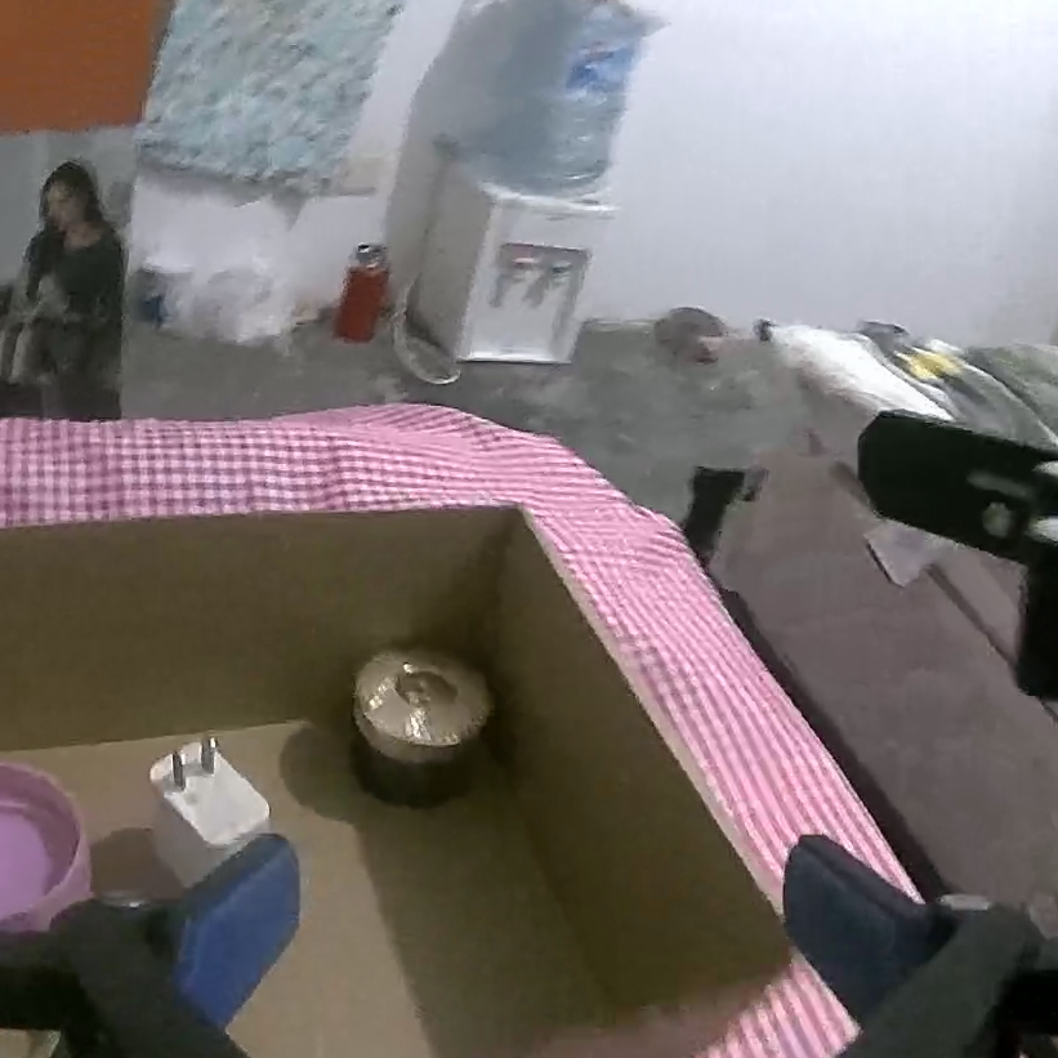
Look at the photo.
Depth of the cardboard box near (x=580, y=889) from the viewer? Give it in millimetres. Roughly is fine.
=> 361 mm
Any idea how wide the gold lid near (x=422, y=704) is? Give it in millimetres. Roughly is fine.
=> 56 mm
